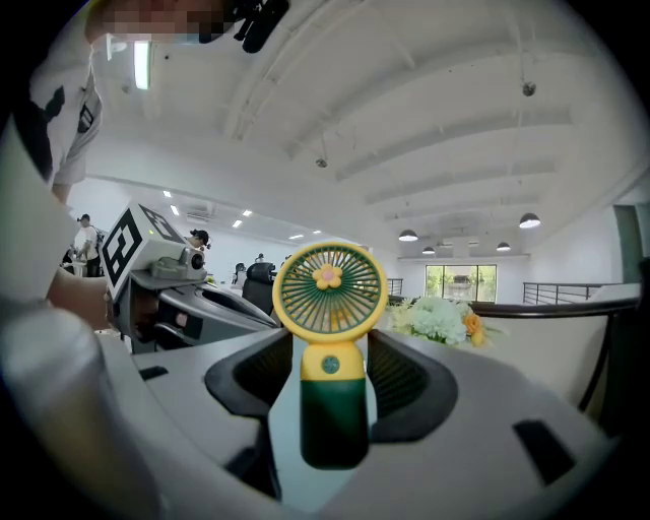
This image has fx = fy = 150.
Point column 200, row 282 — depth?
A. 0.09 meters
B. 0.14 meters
B
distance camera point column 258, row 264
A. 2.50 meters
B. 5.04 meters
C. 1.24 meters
C
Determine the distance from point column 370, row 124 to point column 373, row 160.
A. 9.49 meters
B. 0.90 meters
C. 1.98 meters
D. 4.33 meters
B
